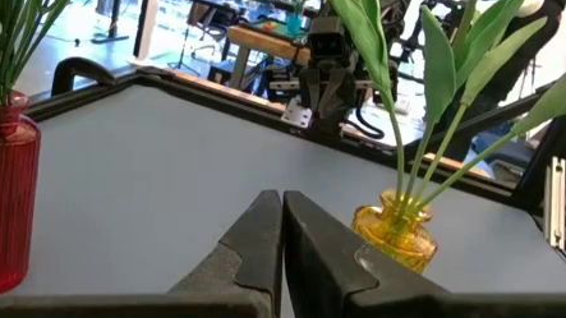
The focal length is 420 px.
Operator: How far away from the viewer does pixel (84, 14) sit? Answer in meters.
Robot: I'd say 4.692 meters.
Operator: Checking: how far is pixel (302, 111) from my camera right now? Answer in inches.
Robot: The depth is 32.6 inches.
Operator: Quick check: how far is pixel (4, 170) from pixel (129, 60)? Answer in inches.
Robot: approx 161.7 inches
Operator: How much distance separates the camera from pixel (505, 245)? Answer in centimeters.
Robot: The depth is 60.8 centimeters.
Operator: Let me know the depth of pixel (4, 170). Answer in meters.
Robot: It's 0.236 meters away.
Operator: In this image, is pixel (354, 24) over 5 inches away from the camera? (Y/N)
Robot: Y
